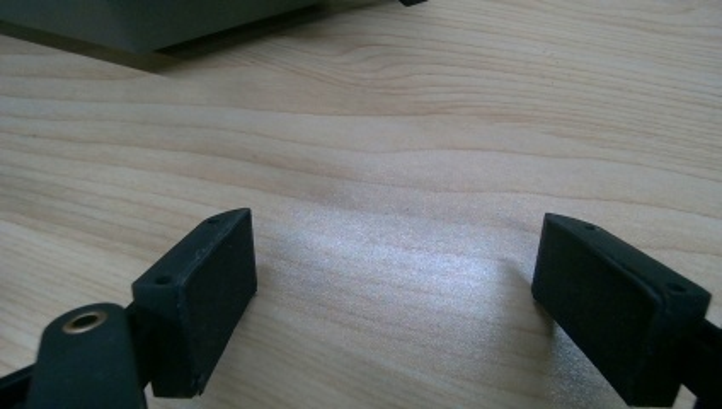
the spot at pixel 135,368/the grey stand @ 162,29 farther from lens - The grey stand @ 162,29.
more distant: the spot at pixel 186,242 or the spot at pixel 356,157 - The spot at pixel 356,157.
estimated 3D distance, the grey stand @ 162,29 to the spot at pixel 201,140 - 3.3 centimetres.
